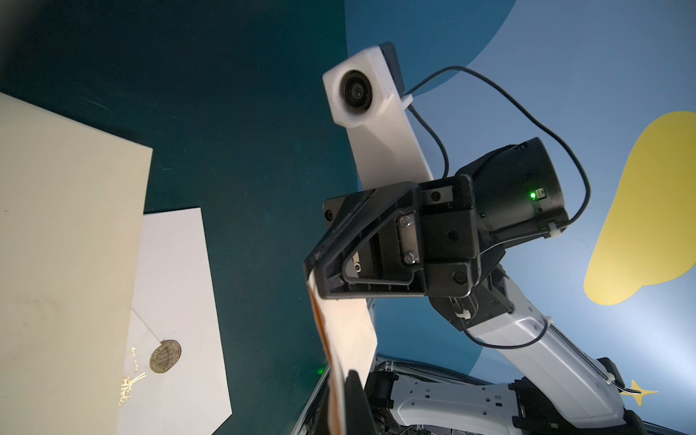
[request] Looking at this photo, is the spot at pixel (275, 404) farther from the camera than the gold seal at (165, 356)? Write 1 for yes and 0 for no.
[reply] 1
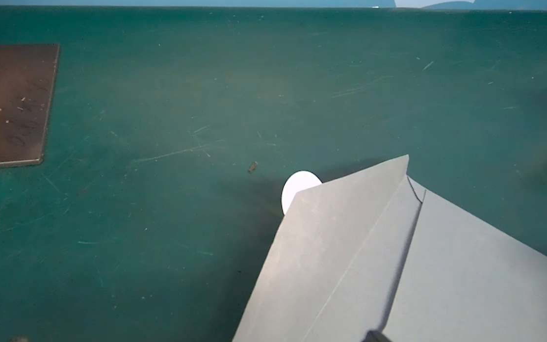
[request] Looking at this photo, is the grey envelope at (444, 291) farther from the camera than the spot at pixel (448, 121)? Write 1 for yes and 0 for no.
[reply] 0
